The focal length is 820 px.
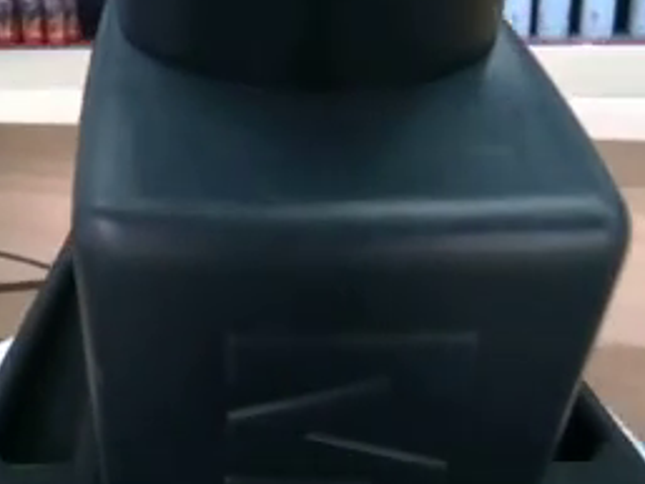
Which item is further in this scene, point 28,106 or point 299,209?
point 28,106

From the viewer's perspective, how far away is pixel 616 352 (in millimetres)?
518

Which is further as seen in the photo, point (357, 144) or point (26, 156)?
point (26, 156)

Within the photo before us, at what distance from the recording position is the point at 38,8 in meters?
1.84

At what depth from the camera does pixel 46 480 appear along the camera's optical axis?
7.3 cm

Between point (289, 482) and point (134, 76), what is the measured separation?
0.03 m

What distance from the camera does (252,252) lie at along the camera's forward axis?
0.168ft

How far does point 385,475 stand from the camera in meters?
0.06

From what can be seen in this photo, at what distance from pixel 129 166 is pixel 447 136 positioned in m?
0.02

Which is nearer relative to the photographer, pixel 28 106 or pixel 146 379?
pixel 146 379

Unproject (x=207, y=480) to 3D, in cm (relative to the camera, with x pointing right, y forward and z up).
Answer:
(-0.9, 6.2, -1.8)

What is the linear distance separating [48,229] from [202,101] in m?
0.54

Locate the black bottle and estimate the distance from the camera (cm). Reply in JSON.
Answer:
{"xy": [337, 229], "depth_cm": 5.2}

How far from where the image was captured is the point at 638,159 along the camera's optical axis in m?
0.48

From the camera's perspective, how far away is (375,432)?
0.06m

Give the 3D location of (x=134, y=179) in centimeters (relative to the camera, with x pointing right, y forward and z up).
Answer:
(-1.2, 5.3, 0.4)

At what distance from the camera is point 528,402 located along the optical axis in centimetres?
6.1
